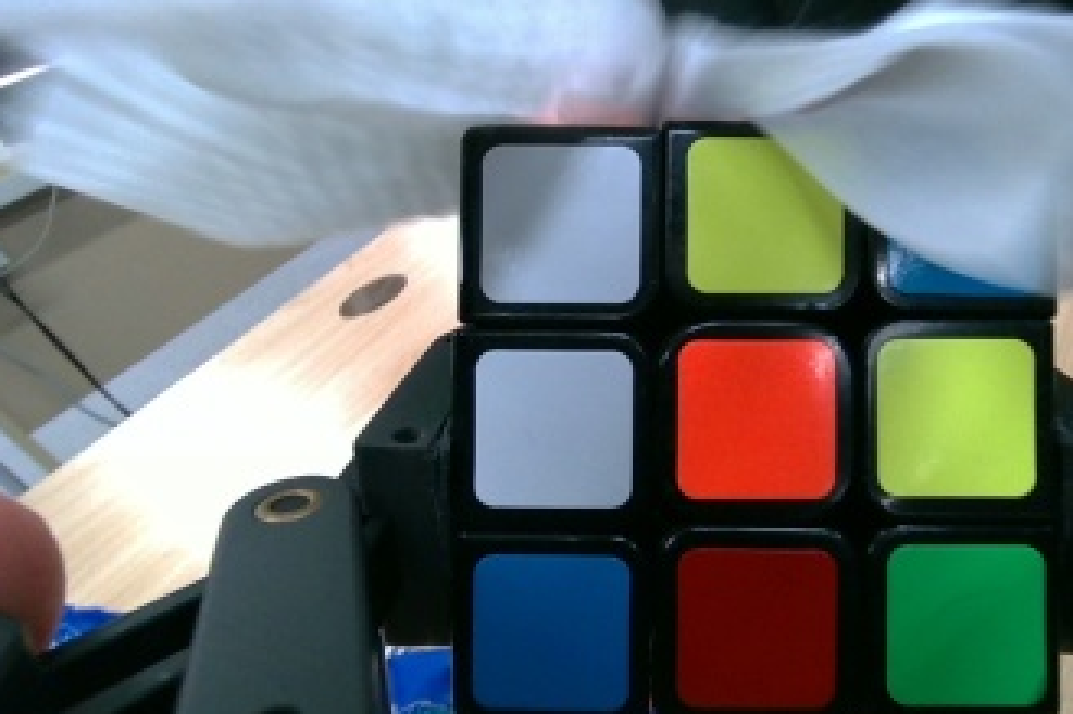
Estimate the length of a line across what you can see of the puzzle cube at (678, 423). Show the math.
Real size ≈ 6.0 cm
Opposite edges: (451, 423), (1048, 423)
Size in the image = 1048 - 451 = 597 px
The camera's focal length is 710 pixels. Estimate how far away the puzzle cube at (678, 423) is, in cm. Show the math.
Distance = focal length × real size / size in the image = 710 × 6.0 / 597 = 7.1 cm
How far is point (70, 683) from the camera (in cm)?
6.1
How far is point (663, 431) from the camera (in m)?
0.07
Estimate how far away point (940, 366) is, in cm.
7.0
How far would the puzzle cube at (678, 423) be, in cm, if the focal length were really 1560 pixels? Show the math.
Distance = focal length × real size / size in the image = 1560 × 6.0 / 597 = 15.7 cm
